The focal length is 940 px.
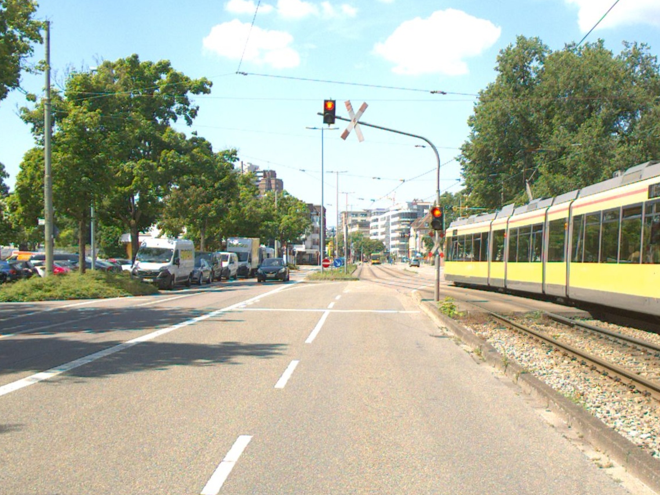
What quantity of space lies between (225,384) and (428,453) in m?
4.63

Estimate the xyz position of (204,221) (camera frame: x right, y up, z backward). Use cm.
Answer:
(-967, 196, -7309)

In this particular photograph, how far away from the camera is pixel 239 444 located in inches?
307

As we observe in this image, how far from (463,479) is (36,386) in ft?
20.5

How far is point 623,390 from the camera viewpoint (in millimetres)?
11123

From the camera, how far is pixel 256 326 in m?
21.2

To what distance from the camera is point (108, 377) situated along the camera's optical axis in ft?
39.4

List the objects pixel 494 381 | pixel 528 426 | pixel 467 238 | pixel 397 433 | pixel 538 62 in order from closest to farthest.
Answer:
pixel 397 433, pixel 528 426, pixel 494 381, pixel 467 238, pixel 538 62

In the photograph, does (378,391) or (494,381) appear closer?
(378,391)

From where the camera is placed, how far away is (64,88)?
43518 mm

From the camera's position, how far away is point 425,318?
24.5m

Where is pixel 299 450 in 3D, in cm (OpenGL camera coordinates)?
(-25, -157, -760)

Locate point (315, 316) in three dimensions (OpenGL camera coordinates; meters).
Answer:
(-0.38, -1.74, -24.77)

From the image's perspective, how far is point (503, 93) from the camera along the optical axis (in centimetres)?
7286

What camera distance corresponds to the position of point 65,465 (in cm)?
690

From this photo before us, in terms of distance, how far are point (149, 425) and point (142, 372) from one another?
3.96 m

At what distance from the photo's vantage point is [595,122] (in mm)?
66092

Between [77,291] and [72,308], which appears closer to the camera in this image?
[72,308]

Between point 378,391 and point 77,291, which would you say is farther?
point 77,291

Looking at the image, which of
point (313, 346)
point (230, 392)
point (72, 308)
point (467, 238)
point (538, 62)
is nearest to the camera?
point (230, 392)

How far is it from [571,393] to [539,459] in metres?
3.45

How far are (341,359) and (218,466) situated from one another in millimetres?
7777

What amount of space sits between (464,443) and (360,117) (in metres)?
23.8
